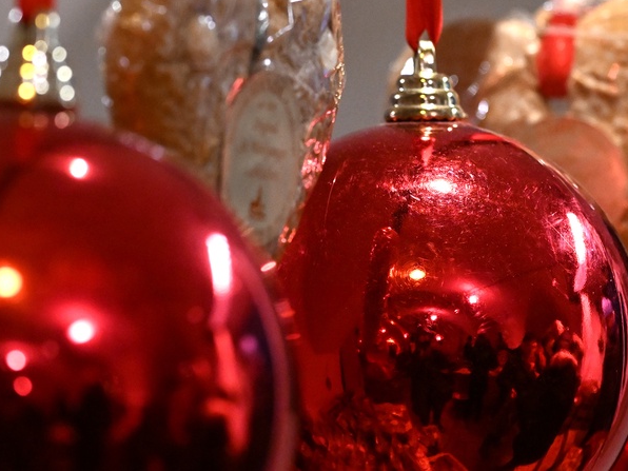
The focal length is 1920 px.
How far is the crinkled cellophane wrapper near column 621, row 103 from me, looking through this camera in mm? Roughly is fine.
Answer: About 504 mm.
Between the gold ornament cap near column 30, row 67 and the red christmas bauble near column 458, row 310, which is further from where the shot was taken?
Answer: The red christmas bauble lies farther out.
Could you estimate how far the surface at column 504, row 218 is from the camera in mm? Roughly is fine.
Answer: Looks like 396 mm.
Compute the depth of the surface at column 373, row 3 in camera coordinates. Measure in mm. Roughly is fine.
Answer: 593 mm or so.
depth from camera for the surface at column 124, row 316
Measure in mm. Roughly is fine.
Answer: Around 305 mm.
